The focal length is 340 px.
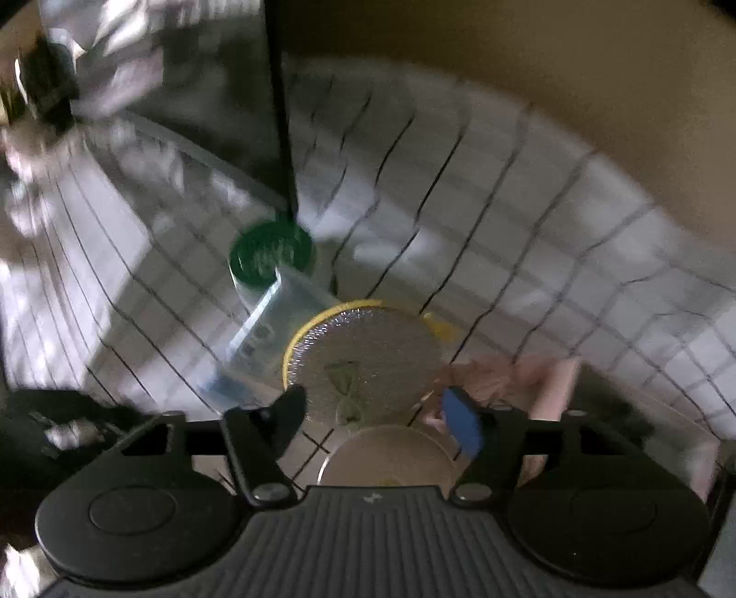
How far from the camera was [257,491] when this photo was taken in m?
0.055

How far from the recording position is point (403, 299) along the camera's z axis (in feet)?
1.012

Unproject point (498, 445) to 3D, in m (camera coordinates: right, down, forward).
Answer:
(0.029, 0.031, 0.072)

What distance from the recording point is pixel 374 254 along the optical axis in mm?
303

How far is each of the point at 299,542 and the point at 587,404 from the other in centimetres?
25.5

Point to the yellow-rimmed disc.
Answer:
(363, 363)

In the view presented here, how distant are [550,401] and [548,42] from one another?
251mm

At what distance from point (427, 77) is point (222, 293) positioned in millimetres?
264

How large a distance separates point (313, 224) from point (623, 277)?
0.286m

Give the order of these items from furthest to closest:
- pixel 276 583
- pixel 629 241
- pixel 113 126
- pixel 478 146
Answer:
pixel 113 126, pixel 478 146, pixel 629 241, pixel 276 583

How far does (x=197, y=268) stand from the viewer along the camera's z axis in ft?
1.061

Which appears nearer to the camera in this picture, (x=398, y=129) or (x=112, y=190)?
(x=398, y=129)

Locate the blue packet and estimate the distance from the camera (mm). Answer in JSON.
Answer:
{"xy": [261, 341], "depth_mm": 221}

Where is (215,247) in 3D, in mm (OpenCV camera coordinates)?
(-167, -69, 328)

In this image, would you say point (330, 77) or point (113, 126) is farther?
point (113, 126)

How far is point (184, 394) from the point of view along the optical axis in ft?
0.905

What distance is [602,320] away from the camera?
0.852ft

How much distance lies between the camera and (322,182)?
314 millimetres

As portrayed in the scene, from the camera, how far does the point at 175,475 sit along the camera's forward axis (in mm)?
56
